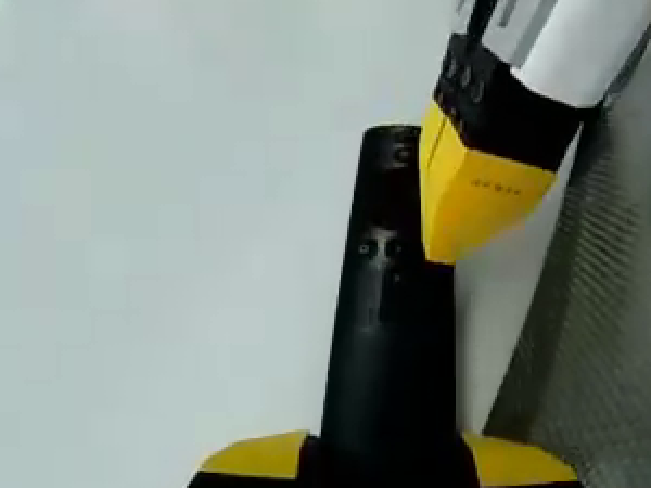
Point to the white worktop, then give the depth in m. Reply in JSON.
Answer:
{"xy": [66, 213], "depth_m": 0.205}

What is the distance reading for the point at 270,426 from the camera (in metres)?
0.14

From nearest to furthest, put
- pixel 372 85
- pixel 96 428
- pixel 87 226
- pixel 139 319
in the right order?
1. pixel 96 428
2. pixel 139 319
3. pixel 87 226
4. pixel 372 85

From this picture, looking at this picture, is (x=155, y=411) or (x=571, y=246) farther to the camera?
(x=571, y=246)

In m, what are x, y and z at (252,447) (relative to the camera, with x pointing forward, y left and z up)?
(0.099, 0.018, -0.048)

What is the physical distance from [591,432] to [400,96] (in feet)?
0.59

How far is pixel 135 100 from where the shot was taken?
0.26 meters

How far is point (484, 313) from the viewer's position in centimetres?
14.8

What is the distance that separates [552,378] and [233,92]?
0.703 ft

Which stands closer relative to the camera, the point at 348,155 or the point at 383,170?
the point at 383,170

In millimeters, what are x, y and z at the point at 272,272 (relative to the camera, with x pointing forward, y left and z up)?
(171, 20, -11)

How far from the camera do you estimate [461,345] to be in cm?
14.3

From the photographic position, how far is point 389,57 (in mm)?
251

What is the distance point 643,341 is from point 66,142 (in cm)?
30.5

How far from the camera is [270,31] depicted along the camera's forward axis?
289 millimetres

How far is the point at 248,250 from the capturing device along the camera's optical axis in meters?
0.18

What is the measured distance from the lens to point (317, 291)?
0.16m
